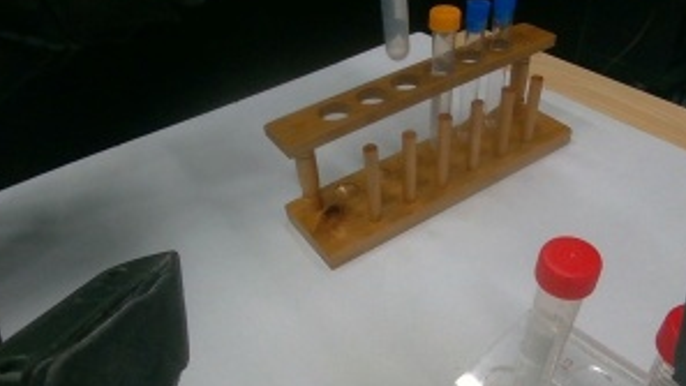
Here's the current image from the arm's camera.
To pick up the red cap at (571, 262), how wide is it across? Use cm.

2.0 cm

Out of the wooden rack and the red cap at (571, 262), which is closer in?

the red cap

